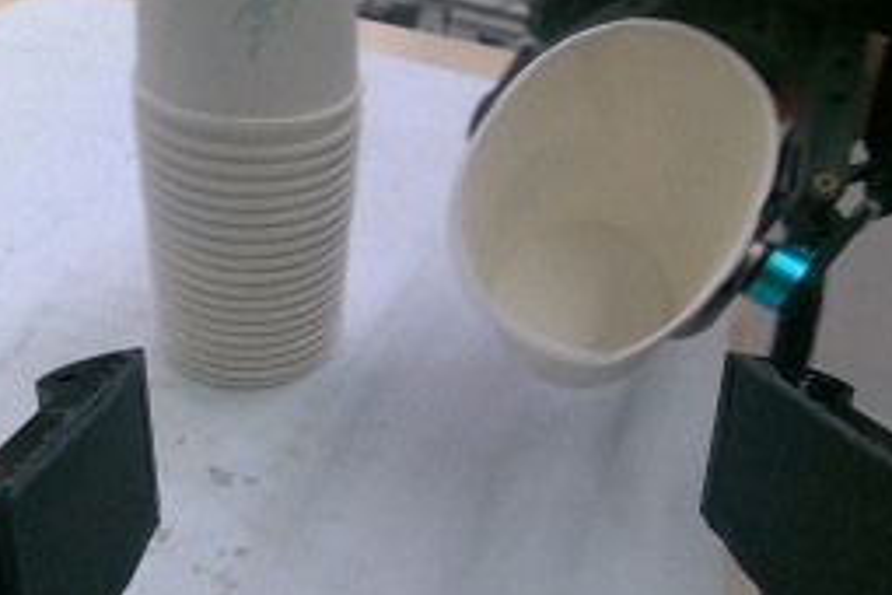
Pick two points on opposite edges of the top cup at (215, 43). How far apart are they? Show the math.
Real size ≈ 6.1 cm
Endpoints: (138, 43), (355, 43)
Apparent size = 355 - 138 = 217 px
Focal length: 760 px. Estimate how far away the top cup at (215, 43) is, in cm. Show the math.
Depth = focal length * real size / apparent size = 760 * 6.1 / 217 = 21.4 cm
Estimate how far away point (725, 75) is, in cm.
17.9
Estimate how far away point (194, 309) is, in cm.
26.1
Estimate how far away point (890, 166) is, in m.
0.192
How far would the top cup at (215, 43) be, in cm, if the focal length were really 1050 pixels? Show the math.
Depth = focal length * real size / apparent size = 1050 * 6.1 / 217 = 29.5 cm
